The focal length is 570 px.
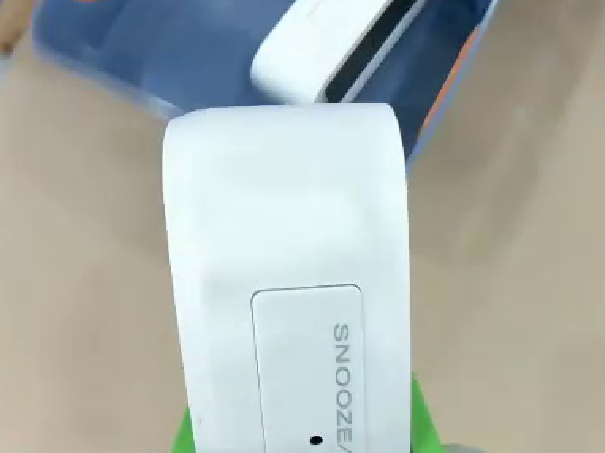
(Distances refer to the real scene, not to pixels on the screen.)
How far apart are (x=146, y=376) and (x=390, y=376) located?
0.33 m

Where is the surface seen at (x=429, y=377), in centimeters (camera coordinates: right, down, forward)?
(8.7, 10.2, 37.4)

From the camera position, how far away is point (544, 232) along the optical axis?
1.234 feet

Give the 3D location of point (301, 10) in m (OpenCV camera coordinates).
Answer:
(-0.001, -0.132, 0.333)

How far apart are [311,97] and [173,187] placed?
0.23 m

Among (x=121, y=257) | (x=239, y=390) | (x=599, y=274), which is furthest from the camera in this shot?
(x=121, y=257)

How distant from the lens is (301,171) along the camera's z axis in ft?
0.34

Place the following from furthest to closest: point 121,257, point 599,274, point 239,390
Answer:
point 121,257, point 599,274, point 239,390

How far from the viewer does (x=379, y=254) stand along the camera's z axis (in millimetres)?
106

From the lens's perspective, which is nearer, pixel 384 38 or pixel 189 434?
pixel 189 434

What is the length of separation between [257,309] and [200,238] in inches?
0.67

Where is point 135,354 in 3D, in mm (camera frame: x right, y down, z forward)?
(-124, 93, 406)

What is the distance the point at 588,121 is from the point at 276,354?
1.191ft

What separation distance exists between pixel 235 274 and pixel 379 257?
0.089 feet

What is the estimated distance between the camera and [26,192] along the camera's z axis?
43.7 centimetres

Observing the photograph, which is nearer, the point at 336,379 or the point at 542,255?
the point at 336,379

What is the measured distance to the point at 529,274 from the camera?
1.226 feet

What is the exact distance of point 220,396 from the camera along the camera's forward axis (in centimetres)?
10.9

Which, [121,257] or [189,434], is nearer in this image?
[189,434]

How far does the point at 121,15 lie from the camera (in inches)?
16.87

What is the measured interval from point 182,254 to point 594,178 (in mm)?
358

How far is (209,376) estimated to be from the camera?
0.356ft

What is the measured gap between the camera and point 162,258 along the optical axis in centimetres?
41.2
